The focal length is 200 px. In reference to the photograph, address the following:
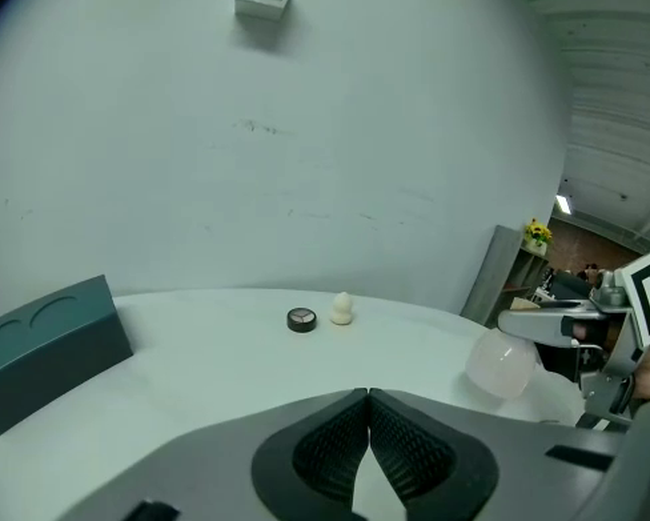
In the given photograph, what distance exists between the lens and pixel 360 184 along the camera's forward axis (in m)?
0.449

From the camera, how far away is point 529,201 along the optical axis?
30.32 inches

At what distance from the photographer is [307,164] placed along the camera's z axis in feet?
1.305

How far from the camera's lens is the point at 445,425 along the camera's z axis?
0.049 m

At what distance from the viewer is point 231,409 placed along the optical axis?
181mm

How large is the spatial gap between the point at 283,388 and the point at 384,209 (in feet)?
1.454

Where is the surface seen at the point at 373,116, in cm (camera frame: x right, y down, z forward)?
(9.4, -32.3, 40.0)

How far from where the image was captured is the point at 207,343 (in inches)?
10.58

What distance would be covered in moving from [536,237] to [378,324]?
1195mm

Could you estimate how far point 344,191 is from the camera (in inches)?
17.41

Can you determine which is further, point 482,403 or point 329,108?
point 329,108

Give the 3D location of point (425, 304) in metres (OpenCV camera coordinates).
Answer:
(0.383, 0.165, 0.694)

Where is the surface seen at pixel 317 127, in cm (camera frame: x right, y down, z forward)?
(-2.2, -26.5, 37.6)

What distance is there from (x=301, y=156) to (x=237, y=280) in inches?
11.12

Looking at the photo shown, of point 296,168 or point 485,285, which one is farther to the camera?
point 485,285

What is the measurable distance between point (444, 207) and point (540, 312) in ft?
1.715

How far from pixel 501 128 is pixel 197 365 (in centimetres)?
108.2

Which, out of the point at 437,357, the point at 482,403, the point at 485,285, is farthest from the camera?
the point at 485,285

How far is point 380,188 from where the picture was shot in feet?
1.533

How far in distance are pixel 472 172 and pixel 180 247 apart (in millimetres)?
828

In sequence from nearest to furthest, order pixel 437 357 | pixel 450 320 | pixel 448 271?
pixel 437 357, pixel 450 320, pixel 448 271

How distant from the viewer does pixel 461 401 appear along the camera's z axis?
7.68 inches
